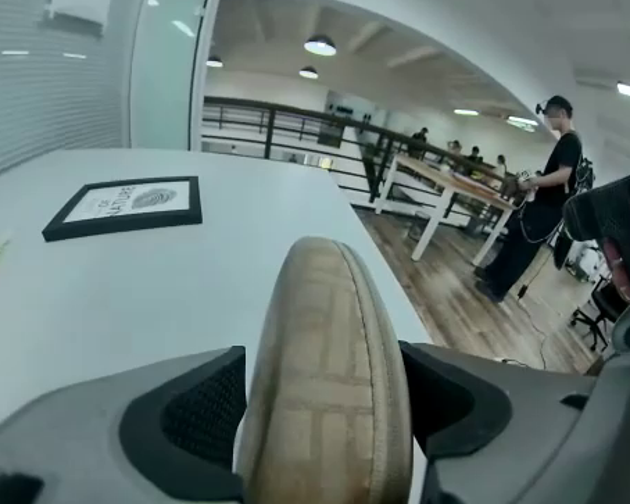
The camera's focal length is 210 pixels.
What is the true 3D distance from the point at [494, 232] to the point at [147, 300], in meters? 2.467 m.
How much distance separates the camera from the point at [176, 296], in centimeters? 14.9 cm.
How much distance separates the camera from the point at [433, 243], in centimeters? 214.3 cm.
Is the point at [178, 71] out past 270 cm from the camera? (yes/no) No.
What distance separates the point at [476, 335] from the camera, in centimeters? 115.8 cm.
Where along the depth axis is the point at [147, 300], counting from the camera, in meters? 0.138 m.
